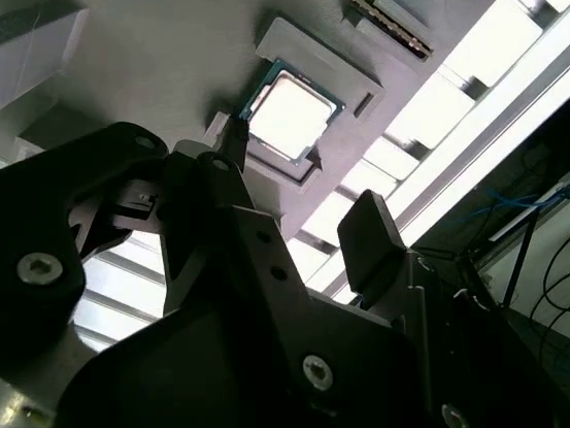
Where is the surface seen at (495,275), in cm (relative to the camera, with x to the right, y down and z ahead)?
(63.6, 18.7, 125.9)

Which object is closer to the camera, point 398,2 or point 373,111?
point 398,2

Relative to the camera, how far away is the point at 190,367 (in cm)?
6.5

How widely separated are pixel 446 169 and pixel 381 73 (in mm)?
72

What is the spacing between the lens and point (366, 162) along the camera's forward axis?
0.221 meters

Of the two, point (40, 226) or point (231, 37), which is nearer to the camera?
point (40, 226)

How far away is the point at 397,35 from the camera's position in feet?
0.501

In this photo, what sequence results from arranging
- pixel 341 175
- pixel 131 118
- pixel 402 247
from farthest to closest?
1. pixel 341 175
2. pixel 131 118
3. pixel 402 247

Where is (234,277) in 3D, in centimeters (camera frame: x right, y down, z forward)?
(-1.0, 1.3, 8.4)

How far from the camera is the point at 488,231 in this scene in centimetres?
133.4

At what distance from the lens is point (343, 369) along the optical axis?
0.071 meters

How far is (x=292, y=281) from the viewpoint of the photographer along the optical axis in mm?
83

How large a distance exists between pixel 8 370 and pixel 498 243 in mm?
1328

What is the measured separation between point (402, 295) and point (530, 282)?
142.0 centimetres

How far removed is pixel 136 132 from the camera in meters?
0.110

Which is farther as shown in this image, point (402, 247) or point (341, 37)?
point (341, 37)

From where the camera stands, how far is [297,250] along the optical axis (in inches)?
10.08

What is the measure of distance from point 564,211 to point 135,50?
1267mm

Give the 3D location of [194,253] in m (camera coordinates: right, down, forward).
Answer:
(-0.023, 0.010, 0.102)

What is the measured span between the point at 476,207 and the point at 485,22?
48.71 inches

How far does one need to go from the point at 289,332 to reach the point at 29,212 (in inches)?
2.03

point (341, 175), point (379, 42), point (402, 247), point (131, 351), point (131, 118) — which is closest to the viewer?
point (131, 351)

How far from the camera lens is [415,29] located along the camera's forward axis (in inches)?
6.00
